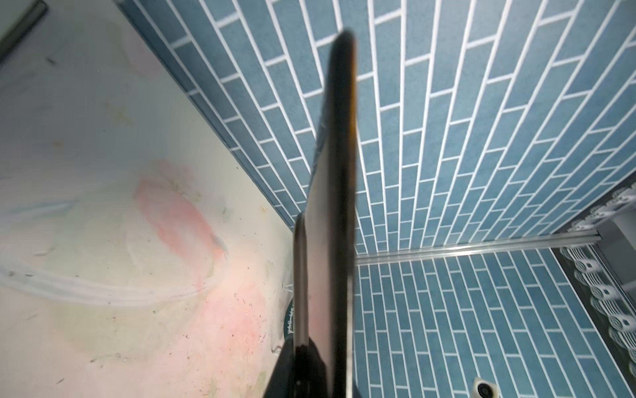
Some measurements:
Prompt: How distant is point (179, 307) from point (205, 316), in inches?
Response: 2.1

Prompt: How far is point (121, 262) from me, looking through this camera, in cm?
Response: 23.7

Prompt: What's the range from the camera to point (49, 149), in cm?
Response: 19.6

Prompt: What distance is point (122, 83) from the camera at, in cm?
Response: 26.4

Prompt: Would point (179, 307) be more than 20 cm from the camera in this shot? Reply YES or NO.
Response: YES

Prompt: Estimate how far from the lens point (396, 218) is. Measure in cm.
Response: 69.6

